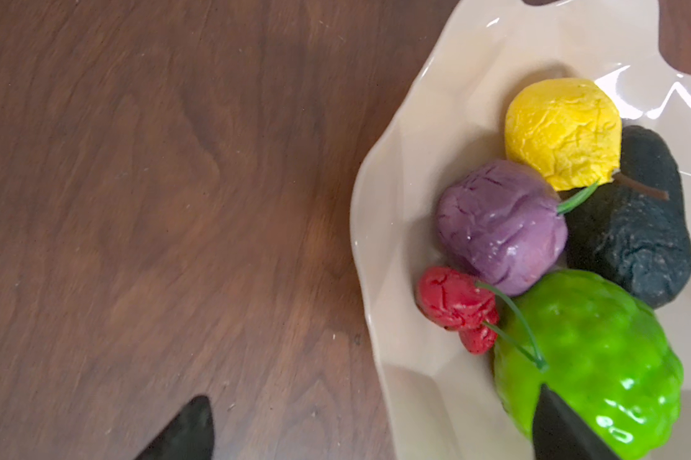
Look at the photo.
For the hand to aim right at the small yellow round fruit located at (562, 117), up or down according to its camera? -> up
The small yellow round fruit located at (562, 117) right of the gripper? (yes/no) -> yes
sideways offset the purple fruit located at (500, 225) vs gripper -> right by 2.1 inches
